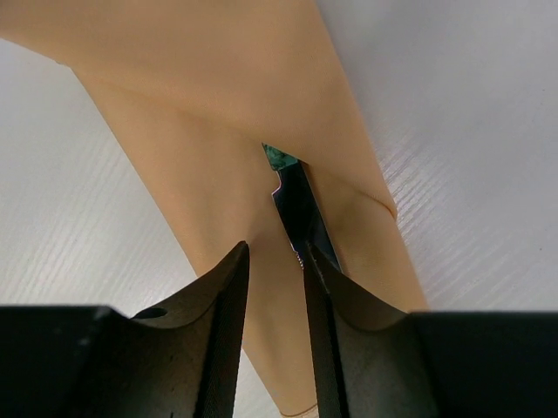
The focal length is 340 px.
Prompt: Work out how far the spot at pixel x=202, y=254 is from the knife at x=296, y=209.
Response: Roughly 50 mm.

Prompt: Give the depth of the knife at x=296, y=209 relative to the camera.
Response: Roughly 148 mm.

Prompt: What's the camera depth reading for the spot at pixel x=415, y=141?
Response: Roughly 142 mm.

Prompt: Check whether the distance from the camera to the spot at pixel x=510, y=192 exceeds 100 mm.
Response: Yes.

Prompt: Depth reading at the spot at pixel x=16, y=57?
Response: Roughly 154 mm.

